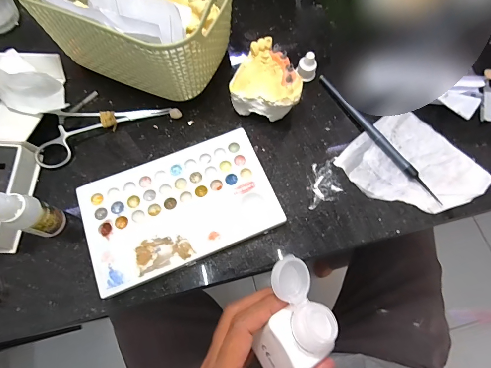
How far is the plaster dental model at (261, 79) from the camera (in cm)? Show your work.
Endpoints: (270, 36), (270, 121)
Real span ≈ 7.9 cm
Span in pixels = 121 - 36 = 85 px
Focal length ≈ 290 px
Depth = focal length * real span / span in pixels = 290 * 7.9 / 85 = 27.0 cm
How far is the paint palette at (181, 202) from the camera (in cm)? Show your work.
Endpoints: (87, 248), (265, 173)
Real span ≈ 16.3 cm
Span in pixels = sqrt((265 - 87)^2 + (248 - 173)^2) = 193 px
Depth = focal length * real span / span in pixels = 290 * 16.3 / 193 = 24.5 cm
